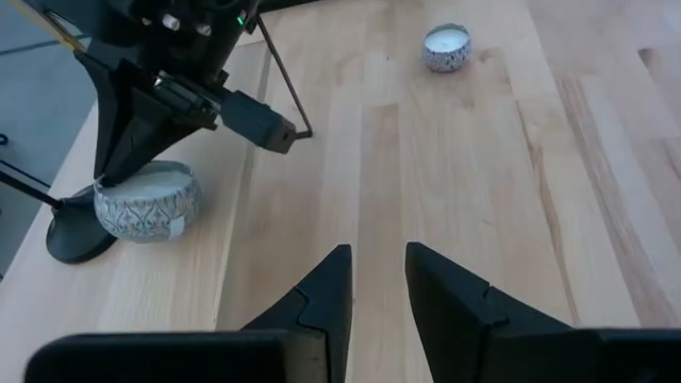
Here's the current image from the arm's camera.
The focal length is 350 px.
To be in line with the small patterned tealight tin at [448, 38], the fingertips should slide 13 cm to the right.
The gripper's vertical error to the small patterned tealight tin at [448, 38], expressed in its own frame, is 9 cm up.
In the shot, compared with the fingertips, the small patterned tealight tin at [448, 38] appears higher.
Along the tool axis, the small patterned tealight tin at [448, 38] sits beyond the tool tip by 39 cm.
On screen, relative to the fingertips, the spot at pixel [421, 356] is lower.
